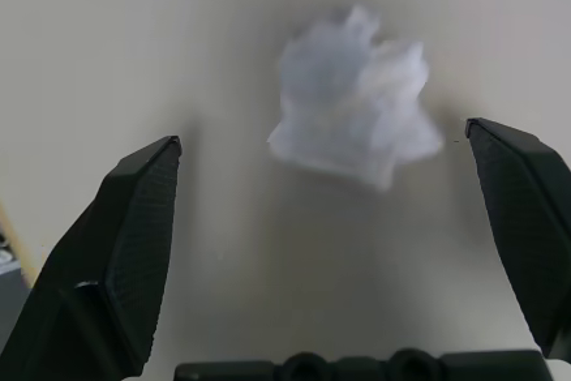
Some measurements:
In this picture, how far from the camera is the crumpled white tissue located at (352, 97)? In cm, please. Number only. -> 16.0
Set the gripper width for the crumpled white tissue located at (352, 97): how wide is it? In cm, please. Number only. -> 4.8
